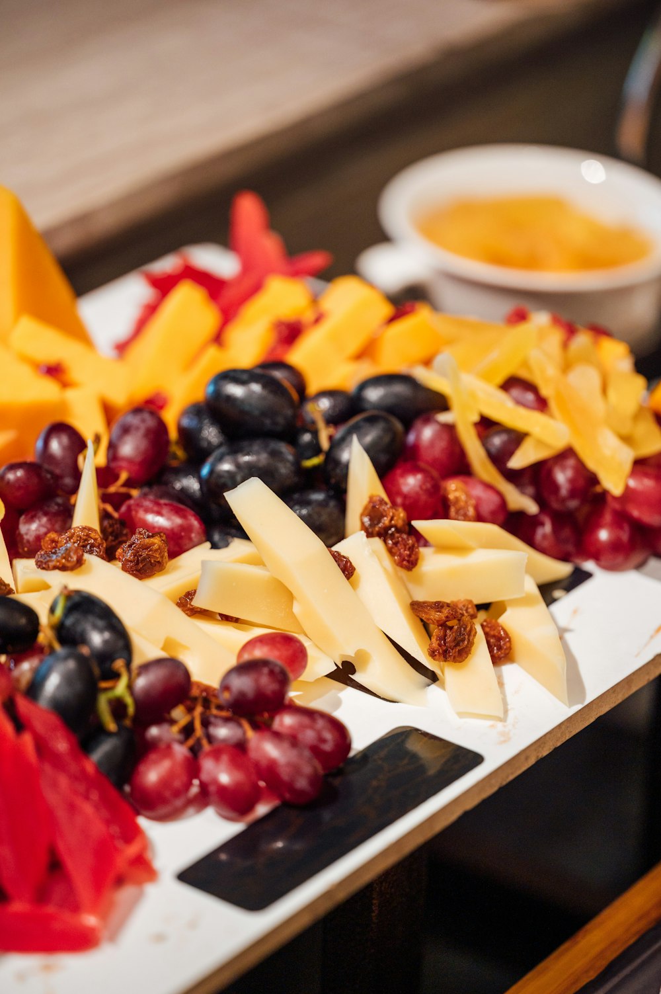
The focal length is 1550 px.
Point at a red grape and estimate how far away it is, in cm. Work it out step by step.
Position in the image: (165, 522)
Endpoints: (122, 504), (205, 539)
Size in the image = √((205 − 122)² + (539 − 504)²) = 90 px
True size ≈ 2.4 cm
Depth = focal length × true size ÷ size in the image = 1550 × 2.4 ÷ 90 = 41.3 cm
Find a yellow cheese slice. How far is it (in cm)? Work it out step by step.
Position in the image: (323, 594)
Endpoints: (240, 486), (410, 703)
Size in the image = √((410 − 240)² + (703 − 486)²) = 276 px
True size ≈ 6.8 cm
Depth = focal length × true size ÷ size in the image = 1550 × 6.8 ÷ 276 = 38.2 cm
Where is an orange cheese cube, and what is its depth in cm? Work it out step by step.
Position in the image: (171, 340)
Endpoints: (132, 397), (205, 290)
Size in the image = √((205 − 132)² + (397 − 290)²) = 130 px
True size ≈ 4.2 cm
Depth = focal length × true size ÷ size in the image = 1550 × 4.2 ÷ 130 = 50.1 cm
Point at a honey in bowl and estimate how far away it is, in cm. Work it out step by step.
Position in the image: (532, 235)
Endpoints: (416, 223), (651, 247)
Size in the image = √((651 − 416)² + (247 − 223)²) = 236 px
True size ≈ 9.4 cm
Depth = focal length × true size ÷ size in the image = 1550 × 9.4 ÷ 236 = 61.7 cm
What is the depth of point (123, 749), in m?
0.34
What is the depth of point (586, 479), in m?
0.44
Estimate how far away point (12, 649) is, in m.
0.36
